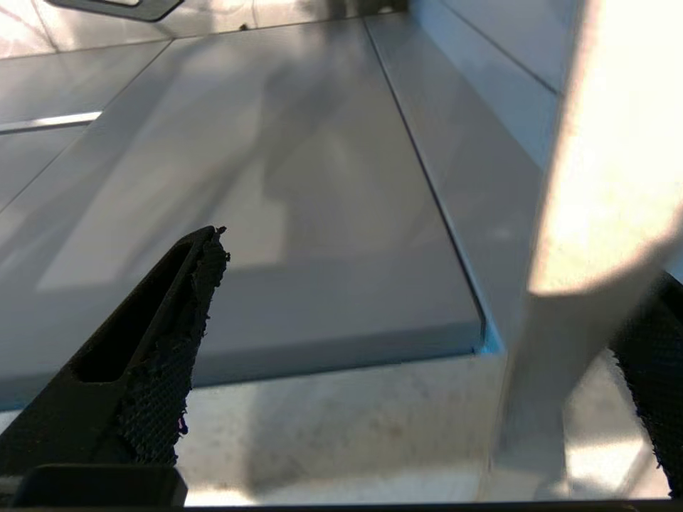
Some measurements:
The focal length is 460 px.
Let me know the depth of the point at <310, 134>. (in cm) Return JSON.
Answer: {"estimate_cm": 38.5}
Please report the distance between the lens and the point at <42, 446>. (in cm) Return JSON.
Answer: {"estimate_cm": 6.4}
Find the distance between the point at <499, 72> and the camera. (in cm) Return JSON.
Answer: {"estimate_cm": 35.7}
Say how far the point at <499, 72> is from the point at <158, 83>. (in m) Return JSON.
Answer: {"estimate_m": 0.391}
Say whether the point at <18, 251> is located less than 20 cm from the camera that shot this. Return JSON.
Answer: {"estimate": false}
